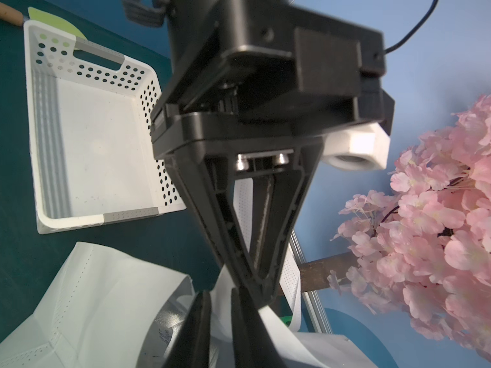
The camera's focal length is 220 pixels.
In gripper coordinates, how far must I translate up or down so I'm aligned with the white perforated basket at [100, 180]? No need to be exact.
79 mm down.
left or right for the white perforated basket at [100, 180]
Left.
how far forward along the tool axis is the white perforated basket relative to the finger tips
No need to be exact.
280 mm.
